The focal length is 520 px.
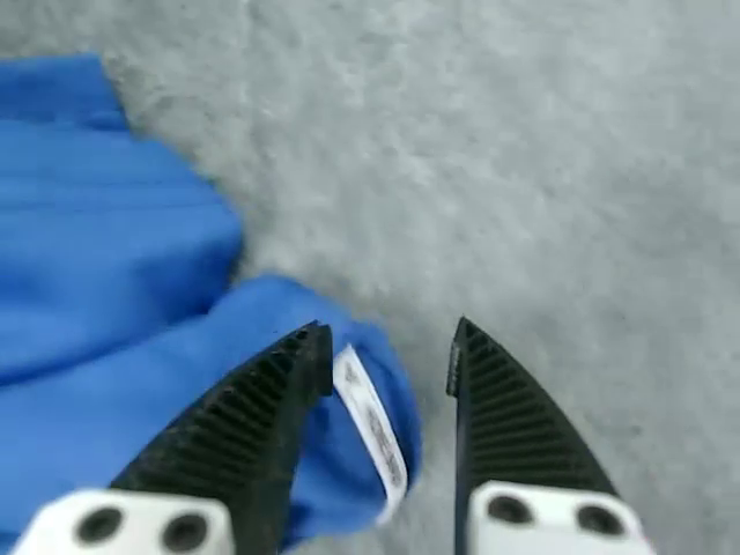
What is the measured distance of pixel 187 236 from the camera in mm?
145

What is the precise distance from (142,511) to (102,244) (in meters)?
0.09

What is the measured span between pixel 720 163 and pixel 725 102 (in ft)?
0.06

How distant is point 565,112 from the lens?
0.15 metres

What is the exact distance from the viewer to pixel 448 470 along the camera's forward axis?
185mm

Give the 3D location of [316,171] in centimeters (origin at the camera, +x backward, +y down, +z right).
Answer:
(-15.3, -2.9, -1.4)

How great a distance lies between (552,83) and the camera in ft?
0.50

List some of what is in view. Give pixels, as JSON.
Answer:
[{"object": "small white sewn-in label", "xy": [372, 430]}]

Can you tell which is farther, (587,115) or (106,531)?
(587,115)

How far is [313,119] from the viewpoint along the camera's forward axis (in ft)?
0.49

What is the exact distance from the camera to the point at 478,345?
0.12 metres

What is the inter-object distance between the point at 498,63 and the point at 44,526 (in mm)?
147

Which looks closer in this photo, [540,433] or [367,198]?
[540,433]

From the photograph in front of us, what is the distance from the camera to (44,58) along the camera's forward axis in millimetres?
133

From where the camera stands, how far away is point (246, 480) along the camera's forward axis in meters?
0.09

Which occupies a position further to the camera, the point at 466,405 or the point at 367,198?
the point at 367,198

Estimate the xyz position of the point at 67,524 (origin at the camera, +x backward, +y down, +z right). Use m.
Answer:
(-0.072, 0.035, -0.040)

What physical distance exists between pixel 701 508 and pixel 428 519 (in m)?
0.11
